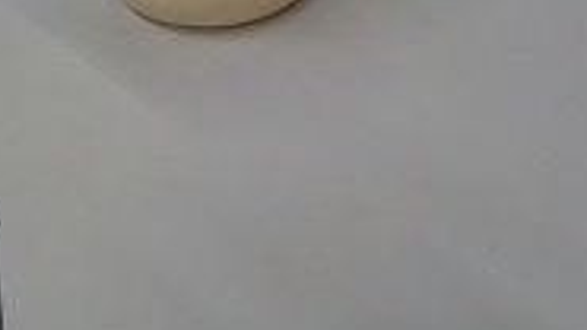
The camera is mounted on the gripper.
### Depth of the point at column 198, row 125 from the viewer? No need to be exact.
Around 263 mm

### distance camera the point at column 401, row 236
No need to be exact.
Around 222 mm

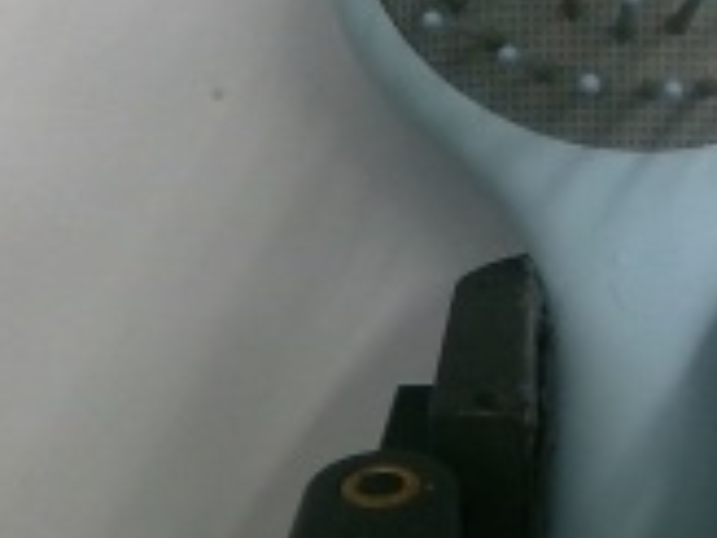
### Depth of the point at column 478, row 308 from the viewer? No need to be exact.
Around 89 mm

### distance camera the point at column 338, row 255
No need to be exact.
Around 125 mm

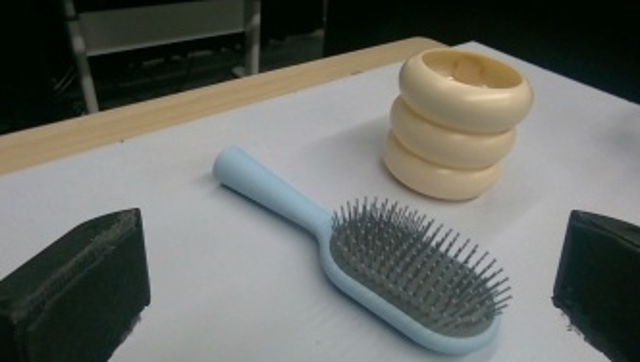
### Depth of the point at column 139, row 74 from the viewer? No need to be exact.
Around 1952 mm

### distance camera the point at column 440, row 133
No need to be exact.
Around 317 mm

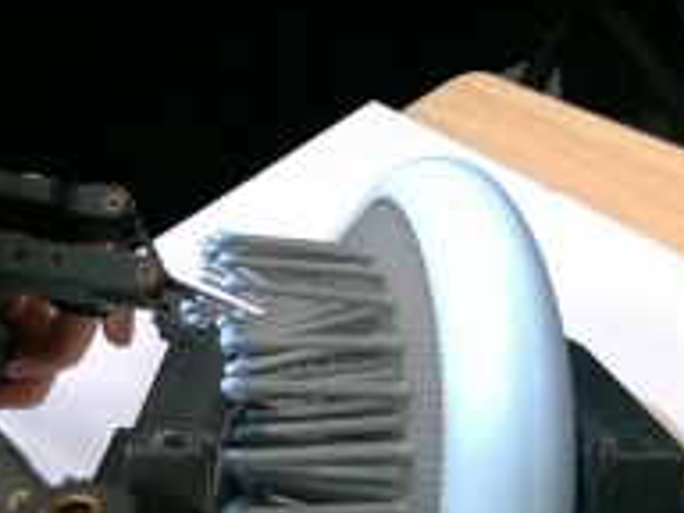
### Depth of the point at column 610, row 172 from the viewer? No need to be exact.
Around 544 mm

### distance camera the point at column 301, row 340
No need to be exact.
Around 91 mm

